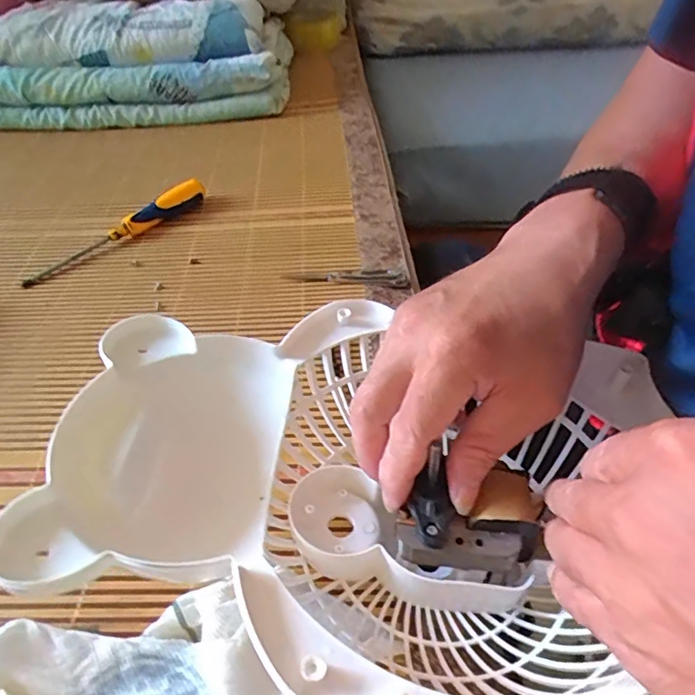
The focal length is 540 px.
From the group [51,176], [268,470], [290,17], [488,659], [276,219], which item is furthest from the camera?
[290,17]

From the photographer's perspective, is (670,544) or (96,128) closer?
(670,544)

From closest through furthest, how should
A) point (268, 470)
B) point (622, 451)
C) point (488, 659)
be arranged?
point (622, 451)
point (488, 659)
point (268, 470)

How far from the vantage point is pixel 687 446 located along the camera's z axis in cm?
17.2

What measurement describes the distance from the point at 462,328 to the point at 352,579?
15.6 cm

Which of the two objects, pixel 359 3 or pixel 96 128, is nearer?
pixel 96 128

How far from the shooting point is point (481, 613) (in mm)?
291

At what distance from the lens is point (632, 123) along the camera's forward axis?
0.345m

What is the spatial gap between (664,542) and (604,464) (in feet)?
0.179

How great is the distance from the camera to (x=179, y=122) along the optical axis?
31.14 inches

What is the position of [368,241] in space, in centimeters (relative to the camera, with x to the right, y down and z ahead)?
(2.0, -10.8, 55.6)

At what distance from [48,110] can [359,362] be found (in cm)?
71.9

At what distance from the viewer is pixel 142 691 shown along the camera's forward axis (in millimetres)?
242

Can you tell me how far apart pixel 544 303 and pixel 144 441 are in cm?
21.6

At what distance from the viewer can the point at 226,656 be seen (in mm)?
245

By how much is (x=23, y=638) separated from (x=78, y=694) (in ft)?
0.130

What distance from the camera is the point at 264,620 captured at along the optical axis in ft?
0.664

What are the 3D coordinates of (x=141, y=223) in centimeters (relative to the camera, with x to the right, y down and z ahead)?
(-22.1, -13.2, 56.7)

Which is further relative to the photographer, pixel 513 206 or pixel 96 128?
pixel 513 206

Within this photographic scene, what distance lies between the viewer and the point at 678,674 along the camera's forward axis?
0.537 ft

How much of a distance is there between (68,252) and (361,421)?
42.4 centimetres

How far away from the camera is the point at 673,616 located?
0.537ft

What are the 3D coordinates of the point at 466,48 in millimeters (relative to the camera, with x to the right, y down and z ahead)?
(259, -659, 1227)
